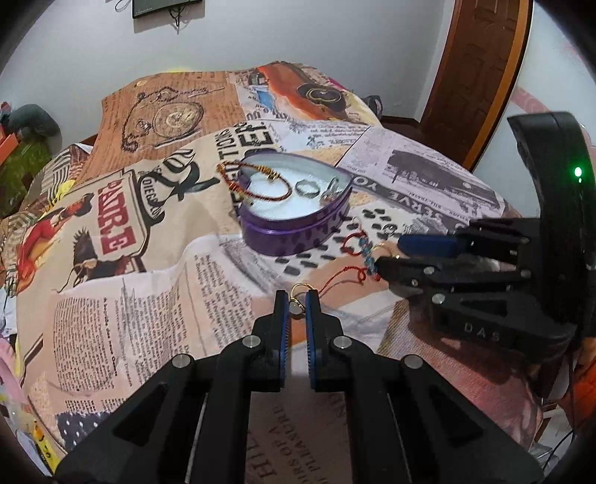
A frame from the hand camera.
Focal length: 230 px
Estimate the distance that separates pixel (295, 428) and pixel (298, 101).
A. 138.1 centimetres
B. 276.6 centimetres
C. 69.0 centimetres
C.
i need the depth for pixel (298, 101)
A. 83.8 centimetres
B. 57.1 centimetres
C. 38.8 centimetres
B.
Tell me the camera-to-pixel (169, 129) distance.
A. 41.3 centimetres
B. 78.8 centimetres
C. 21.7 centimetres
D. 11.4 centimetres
A.
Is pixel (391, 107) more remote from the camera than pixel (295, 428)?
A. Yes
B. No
A.
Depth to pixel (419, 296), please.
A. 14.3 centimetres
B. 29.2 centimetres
A.
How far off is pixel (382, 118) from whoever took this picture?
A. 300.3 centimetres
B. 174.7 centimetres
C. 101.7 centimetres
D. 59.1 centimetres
B.
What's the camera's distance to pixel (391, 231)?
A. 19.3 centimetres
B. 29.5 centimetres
A.
